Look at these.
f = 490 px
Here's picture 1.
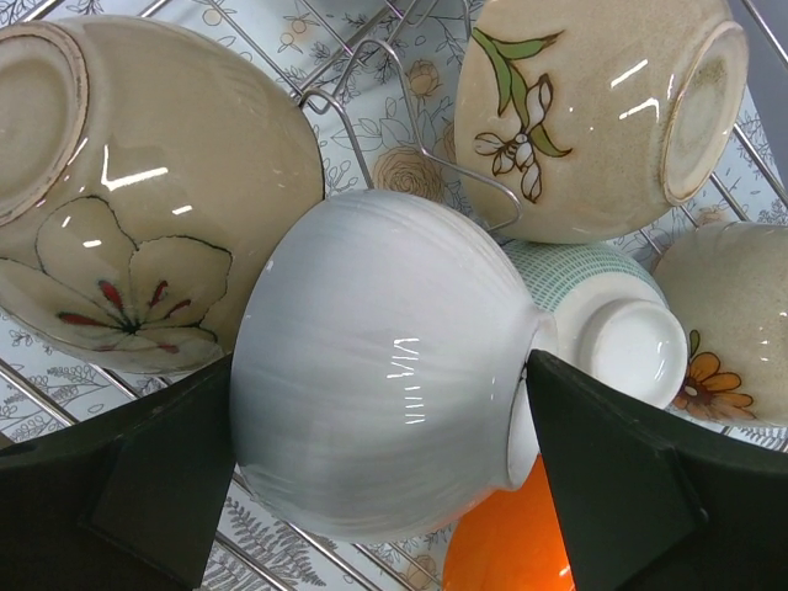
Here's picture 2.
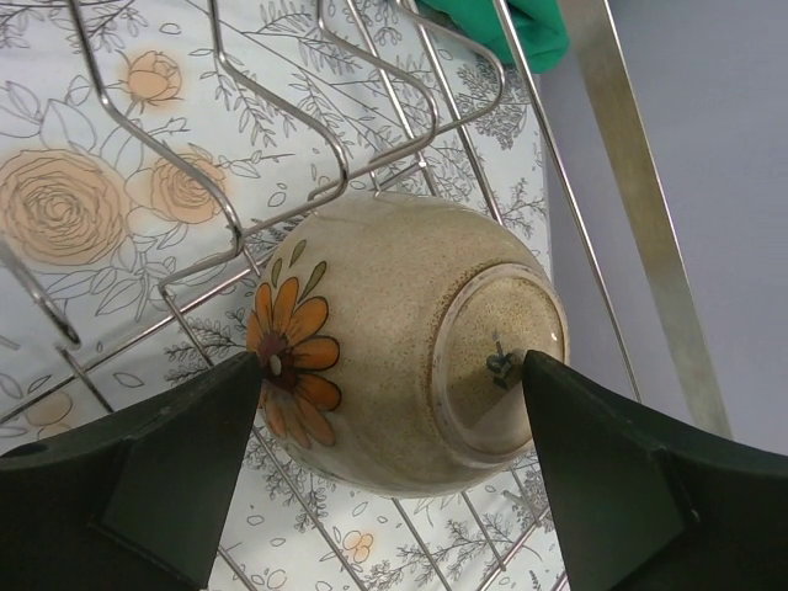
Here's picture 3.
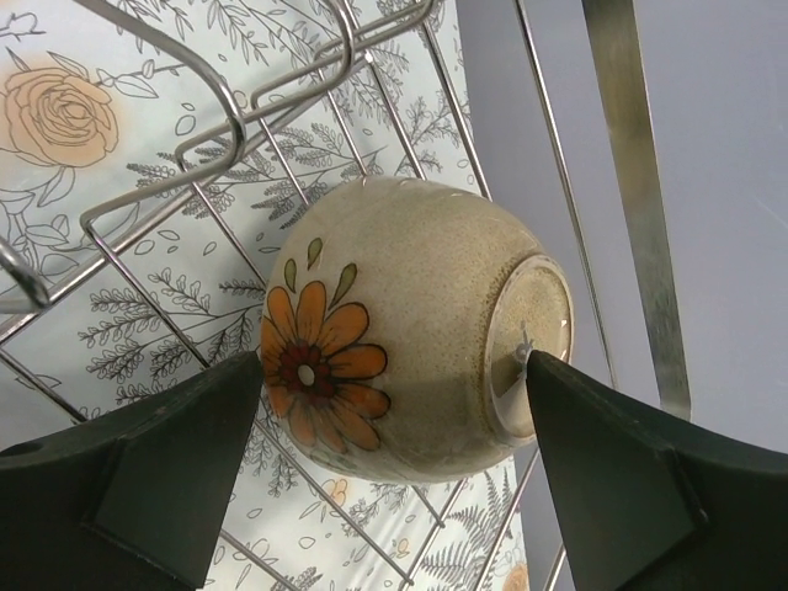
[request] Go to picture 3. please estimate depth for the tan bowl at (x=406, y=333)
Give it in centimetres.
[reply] The depth of the tan bowl at (x=406, y=333) is 12.0 centimetres.
